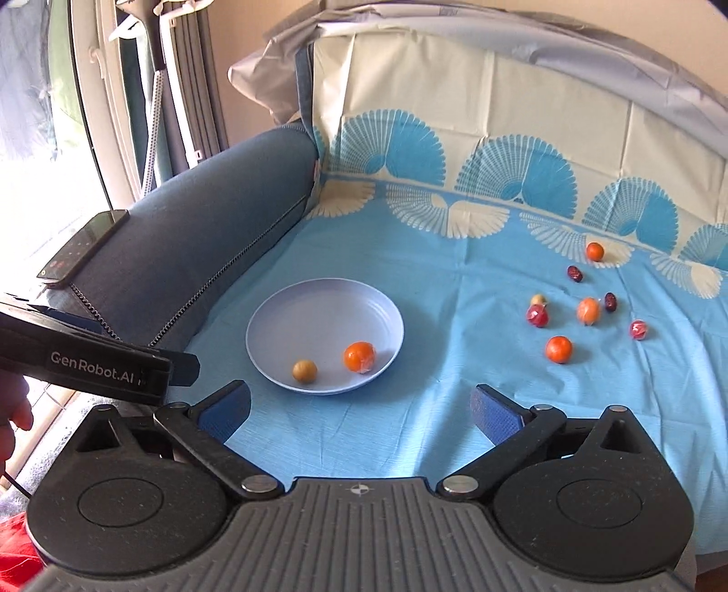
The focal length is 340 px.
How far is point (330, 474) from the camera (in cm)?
30.6
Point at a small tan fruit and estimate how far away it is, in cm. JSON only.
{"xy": [304, 370], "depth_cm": 37.4}
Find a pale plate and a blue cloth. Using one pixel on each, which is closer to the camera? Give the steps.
Pale plate: at (319, 305), depth ≈ 47.9 cm
Blue cloth: at (410, 409), depth ≈ 35.9 cm
Depths: 35.9 < 47.9
Closer: blue cloth
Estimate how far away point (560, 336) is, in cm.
39.4
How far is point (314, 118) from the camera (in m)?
0.710
